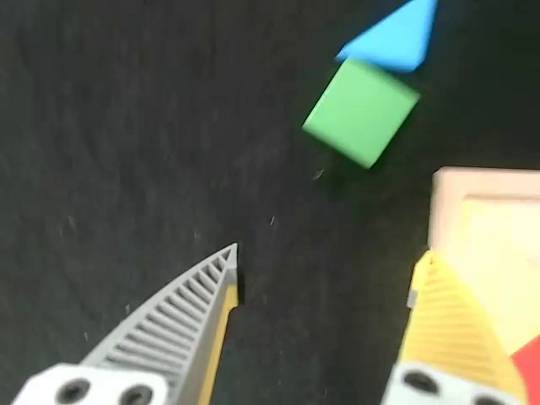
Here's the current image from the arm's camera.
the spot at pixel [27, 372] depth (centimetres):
19.7
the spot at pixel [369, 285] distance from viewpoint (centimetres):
17.9
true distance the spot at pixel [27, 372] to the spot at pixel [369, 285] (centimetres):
17.8
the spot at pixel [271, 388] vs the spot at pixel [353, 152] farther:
spot at pixel [271, 388]
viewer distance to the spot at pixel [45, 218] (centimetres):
18.7
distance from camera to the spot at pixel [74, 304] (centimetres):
19.0
